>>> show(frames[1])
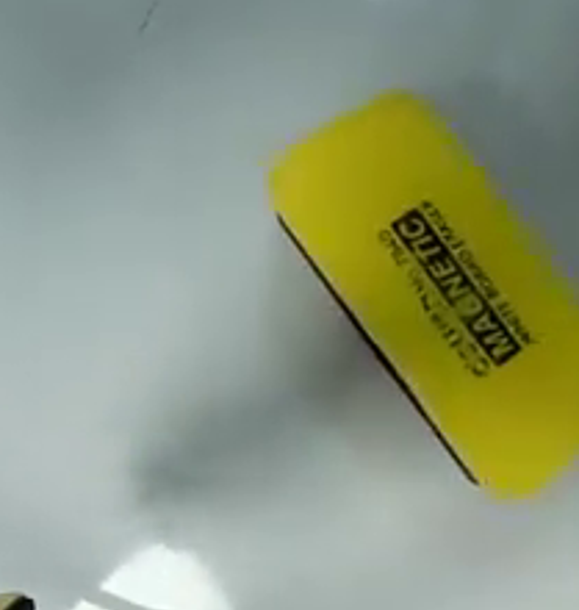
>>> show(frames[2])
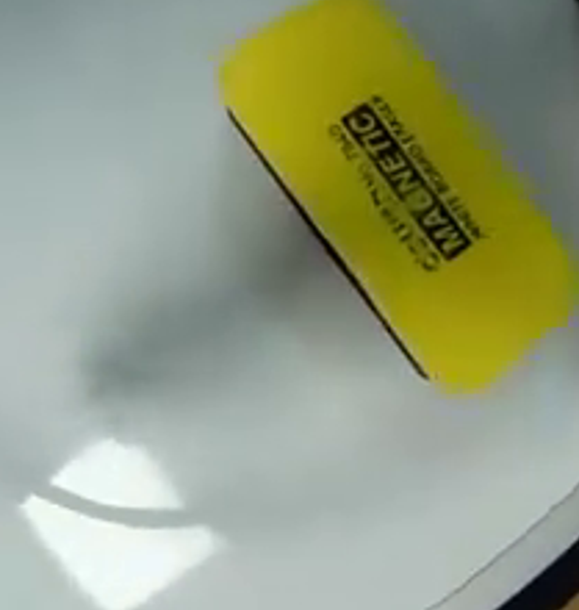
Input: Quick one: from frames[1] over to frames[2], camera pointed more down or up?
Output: Down.
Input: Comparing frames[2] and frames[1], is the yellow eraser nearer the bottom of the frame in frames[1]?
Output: Yes.
